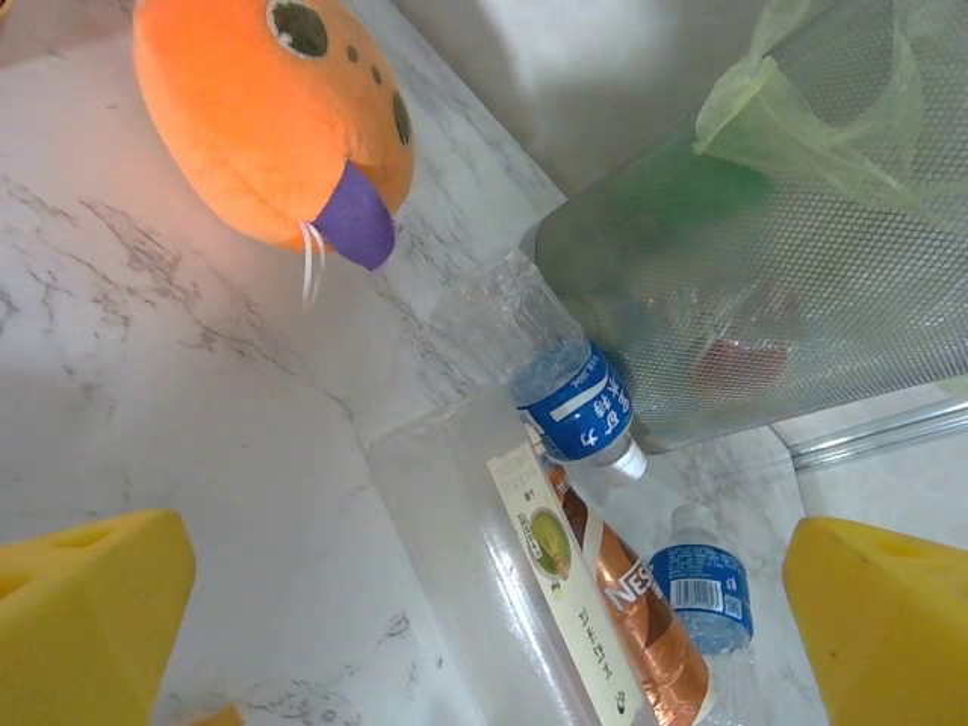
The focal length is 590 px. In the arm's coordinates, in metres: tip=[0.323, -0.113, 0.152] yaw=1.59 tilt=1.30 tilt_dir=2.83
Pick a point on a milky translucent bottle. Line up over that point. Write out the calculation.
Milky translucent bottle: pixel (502, 316)
Going straight down, the gripper lands at: (128, 646)
Error right in the picture ≈ 0.111 m
Error up in the picture ≈ 0.171 m
Picture right, in the arm's axes = (cos(yaw), sin(yaw)) = (cos(1.59), sin(1.59)) = (-0.019, 1.000)
Picture up, in the arm's axes = (-sin(yaw), cos(yaw)) = (-1.000, -0.019)
Move = error right × picture right + error up × picture up = 0.111 × (-0.019, 1.000) + 0.171 × (-1.000, -0.019) = (-0.173, 0.108) m
New position = tip + move = (0.323, -0.113) + (-0.173, 0.108) = (0.150, -0.005) m
Distance to move = √((-0.173)² + 0.108²) = 0.204 m
Lined up before the move (within 0.02 m)? 0.204 ≥ 0.02, so no
